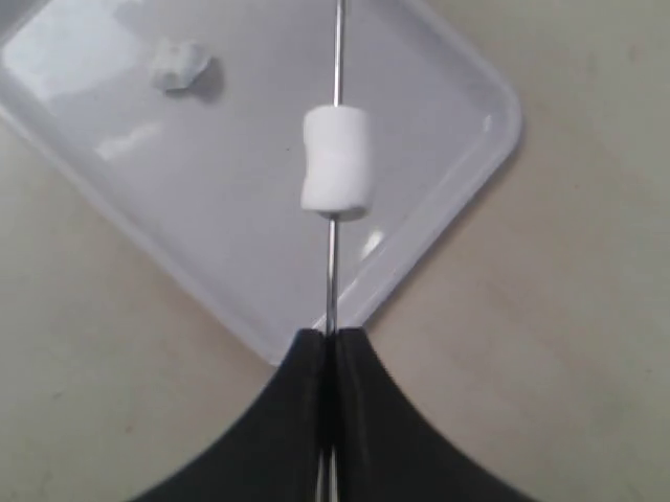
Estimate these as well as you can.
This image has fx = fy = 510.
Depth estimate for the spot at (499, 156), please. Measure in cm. 28.0cm
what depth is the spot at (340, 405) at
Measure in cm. 9.3cm
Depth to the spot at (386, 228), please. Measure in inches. 11.0in
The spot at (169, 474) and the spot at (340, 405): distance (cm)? 20.9cm
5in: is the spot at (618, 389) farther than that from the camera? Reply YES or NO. YES
